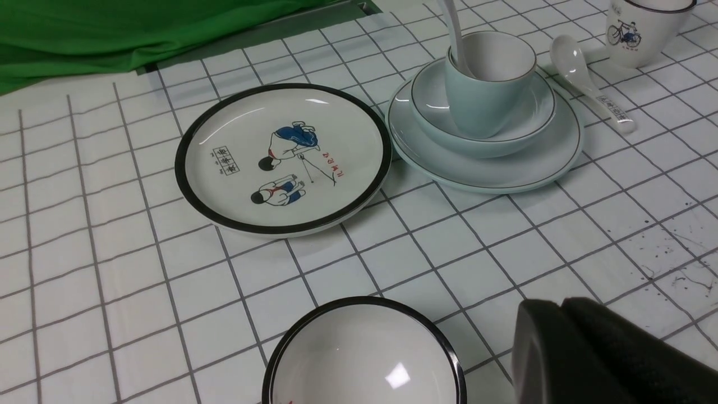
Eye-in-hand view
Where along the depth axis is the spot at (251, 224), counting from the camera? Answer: about 15.6 in
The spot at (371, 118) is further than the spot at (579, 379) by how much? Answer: about 15.3 in
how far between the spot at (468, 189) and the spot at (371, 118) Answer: about 4.6 in
